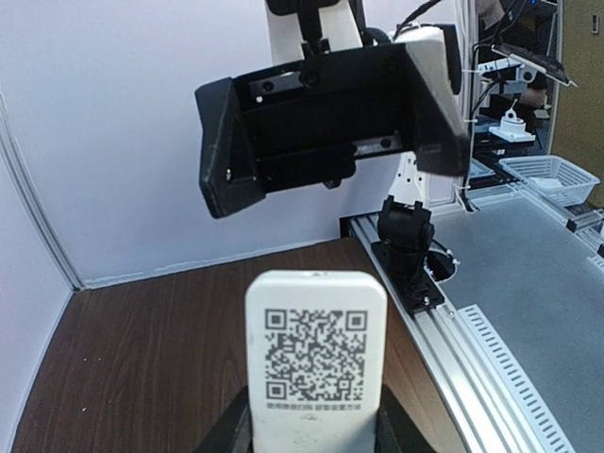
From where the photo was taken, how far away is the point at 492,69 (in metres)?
0.57

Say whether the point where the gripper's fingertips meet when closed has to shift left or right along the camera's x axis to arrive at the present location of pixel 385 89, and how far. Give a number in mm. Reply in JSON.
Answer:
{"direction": "right", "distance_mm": 37}

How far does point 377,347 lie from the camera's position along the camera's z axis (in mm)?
73

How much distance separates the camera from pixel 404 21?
0.45m

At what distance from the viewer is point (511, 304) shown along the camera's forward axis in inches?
18.10

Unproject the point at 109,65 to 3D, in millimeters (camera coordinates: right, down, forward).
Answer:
(-381, -324, 460)

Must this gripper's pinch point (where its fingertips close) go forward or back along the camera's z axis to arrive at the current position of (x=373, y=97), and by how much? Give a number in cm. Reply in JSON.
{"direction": "forward", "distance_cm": 5.7}

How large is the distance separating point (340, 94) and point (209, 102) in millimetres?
66

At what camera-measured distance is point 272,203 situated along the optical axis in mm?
673

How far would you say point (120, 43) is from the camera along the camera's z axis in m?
0.44

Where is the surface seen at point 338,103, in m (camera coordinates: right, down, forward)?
(0.014, -0.068, 0.153)

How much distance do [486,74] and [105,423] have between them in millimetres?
977

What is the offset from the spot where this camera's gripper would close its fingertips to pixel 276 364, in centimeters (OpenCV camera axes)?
(-0.9, -2.2, -2.0)

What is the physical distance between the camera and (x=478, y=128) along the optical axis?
117.7cm

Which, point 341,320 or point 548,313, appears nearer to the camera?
point 341,320

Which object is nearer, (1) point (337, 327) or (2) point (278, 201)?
(1) point (337, 327)

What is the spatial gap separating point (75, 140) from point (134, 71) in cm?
19.6

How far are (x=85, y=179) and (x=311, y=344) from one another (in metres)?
0.71

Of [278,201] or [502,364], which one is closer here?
[502,364]

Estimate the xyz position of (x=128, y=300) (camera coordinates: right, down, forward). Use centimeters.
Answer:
(-38.0, 13.5, 58.5)

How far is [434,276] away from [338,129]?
0.46 metres

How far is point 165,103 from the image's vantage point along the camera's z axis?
1.725 feet

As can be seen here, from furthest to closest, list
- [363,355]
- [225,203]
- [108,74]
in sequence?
[108,74] → [225,203] → [363,355]

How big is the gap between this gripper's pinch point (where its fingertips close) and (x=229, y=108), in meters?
0.12

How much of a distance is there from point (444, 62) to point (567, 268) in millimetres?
623

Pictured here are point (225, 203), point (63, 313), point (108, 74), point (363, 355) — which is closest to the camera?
point (363, 355)

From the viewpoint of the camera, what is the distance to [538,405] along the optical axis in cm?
30.8
